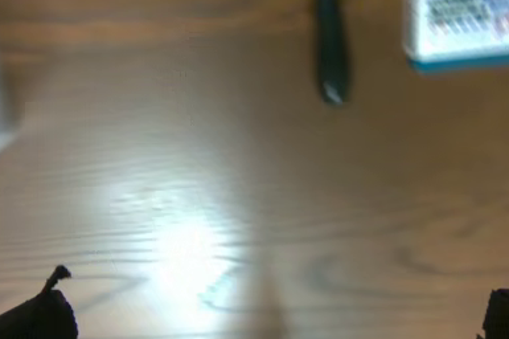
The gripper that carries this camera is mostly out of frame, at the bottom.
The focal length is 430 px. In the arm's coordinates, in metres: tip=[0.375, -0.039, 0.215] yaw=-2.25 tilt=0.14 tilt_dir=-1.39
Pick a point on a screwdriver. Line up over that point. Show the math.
Screwdriver: at (333, 56)
Where the gripper would land: (248, 118)
Gap right in the image ≈ 0.055 m
Gap up in the image ≈ 0.045 m
Image right, in the arm's axes = (cos(yaw), sin(yaw)) = (cos(-2.25), sin(-2.25)) = (-0.628, -0.778)
Image up, in the arm's axes = (-sin(yaw), cos(yaw)) = (0.778, -0.628)
Move = gap right × image right + gap up × image up = 0.055 × (-0.628, -0.778) + 0.045 × (0.778, -0.628) = (0.000, -0.071) m
Goal = tip + move = (0.375, -0.039) + (0.000, -0.071) = (0.375, -0.110) m
Distance to move = √(0.000² + (-0.071)²) = 0.071 m
Lined up already (within 0.02 m)? 0.071 ≥ 0.02, so no
